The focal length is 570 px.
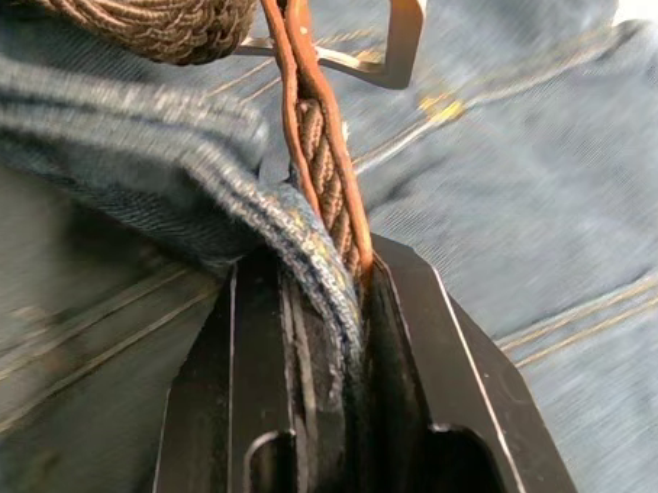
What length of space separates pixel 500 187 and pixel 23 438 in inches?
6.45

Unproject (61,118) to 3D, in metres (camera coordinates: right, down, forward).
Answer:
(-0.034, -0.016, 0.069)

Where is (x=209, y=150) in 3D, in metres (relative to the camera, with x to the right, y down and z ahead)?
(-0.016, -0.012, 0.072)

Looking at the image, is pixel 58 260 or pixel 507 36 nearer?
pixel 58 260

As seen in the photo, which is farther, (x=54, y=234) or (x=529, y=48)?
(x=529, y=48)

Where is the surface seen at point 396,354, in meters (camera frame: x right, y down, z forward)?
(0.007, 0.012, 0.064)

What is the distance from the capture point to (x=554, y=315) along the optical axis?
18.6 centimetres

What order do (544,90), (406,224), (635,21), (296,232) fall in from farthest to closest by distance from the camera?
(635,21), (544,90), (406,224), (296,232)

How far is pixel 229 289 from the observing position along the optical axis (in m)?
0.070

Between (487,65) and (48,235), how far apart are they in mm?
185

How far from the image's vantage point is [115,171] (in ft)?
0.239

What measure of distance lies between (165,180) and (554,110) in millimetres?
207

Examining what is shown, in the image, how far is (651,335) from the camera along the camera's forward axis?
20.7 centimetres

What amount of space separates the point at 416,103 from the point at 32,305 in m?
0.143

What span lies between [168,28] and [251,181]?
0.042m

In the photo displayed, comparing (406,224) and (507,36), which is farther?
(507,36)

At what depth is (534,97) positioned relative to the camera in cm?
23.6

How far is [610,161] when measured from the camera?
9.59 inches

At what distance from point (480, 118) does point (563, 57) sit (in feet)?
0.239

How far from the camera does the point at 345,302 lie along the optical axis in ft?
0.229

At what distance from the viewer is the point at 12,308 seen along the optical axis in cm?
10.0

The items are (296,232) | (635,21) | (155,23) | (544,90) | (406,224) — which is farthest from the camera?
(635,21)

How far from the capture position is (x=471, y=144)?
204 millimetres
